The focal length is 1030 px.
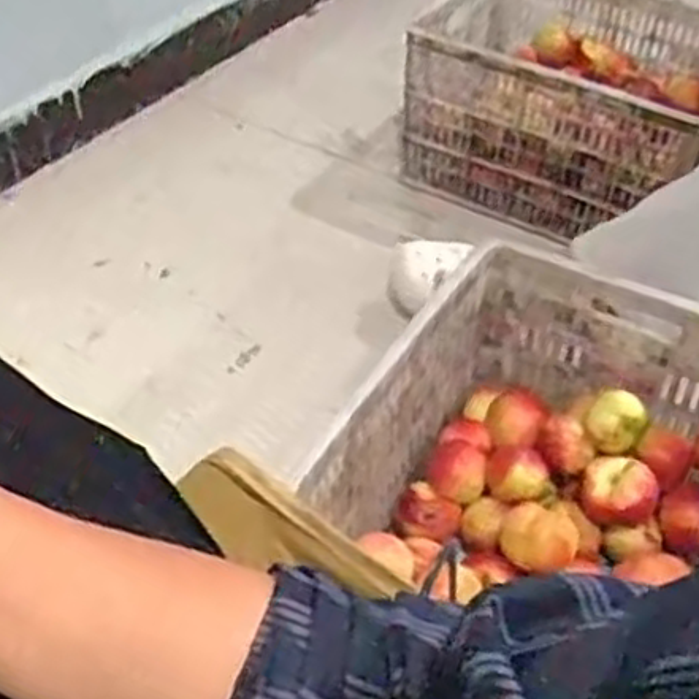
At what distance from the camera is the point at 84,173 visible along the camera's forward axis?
4.939 ft

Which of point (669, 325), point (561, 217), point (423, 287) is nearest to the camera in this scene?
point (669, 325)

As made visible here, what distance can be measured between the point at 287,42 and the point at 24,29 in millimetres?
431

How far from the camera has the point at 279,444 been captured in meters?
1.207

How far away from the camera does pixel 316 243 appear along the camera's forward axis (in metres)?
1.450

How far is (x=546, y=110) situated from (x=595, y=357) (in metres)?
0.410

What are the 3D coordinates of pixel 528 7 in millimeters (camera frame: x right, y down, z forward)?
(274, -523, 1559)

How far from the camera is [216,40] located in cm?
167.5

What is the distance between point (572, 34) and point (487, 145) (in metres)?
0.234

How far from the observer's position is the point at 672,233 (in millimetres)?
1080

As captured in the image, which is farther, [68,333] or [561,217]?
[561,217]

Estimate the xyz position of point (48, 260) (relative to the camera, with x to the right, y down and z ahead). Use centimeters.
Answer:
(-39.1, -11.6, 136.3)

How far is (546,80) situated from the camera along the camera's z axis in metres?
1.279

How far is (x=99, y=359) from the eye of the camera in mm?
1283

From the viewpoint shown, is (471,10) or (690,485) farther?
(471,10)

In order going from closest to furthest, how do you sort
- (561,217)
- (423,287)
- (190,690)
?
1. (190,690)
2. (423,287)
3. (561,217)

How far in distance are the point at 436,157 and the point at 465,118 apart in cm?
9.4

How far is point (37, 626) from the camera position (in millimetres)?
366

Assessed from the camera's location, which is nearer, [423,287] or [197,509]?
[197,509]

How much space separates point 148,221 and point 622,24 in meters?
0.737

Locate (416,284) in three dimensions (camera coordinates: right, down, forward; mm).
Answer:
(84, -82, 1288)

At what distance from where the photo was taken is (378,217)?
58.69 inches

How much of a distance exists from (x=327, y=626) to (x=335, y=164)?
4.101 ft
